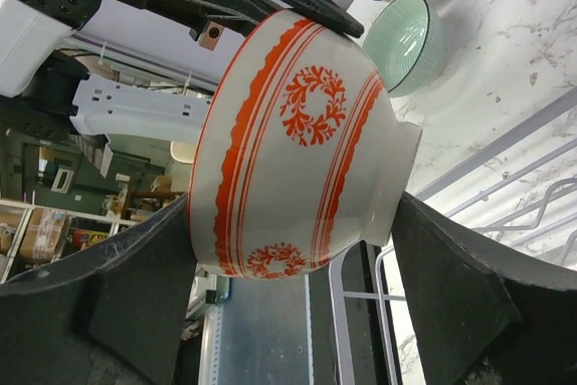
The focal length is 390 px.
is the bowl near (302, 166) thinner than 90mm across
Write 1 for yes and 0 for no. 1
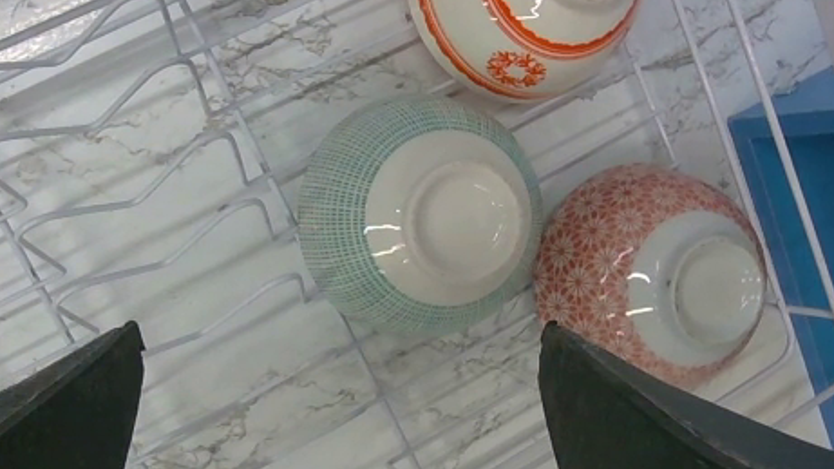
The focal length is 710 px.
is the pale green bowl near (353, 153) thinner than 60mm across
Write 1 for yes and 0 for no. 0
